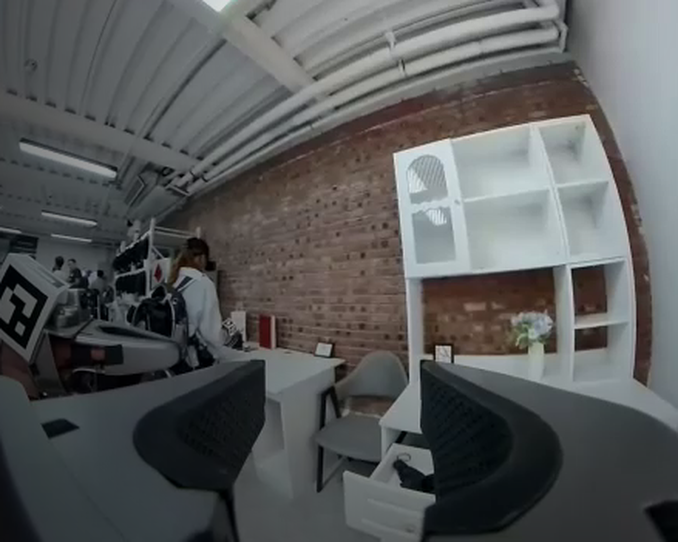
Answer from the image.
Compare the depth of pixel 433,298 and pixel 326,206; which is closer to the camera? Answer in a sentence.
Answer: Pixel 433,298 is in front.
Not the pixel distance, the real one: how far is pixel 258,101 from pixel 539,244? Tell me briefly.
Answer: approx 2.35 m
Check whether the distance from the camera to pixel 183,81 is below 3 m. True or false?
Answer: true
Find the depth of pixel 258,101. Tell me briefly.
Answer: Looks like 1.73 m.
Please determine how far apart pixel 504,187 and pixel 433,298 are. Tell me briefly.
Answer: Around 0.72 m.
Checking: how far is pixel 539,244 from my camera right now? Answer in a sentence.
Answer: The depth is 0.93 m.
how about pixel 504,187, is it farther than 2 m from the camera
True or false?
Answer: false
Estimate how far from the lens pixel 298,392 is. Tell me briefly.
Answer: Estimated at 1.17 m.
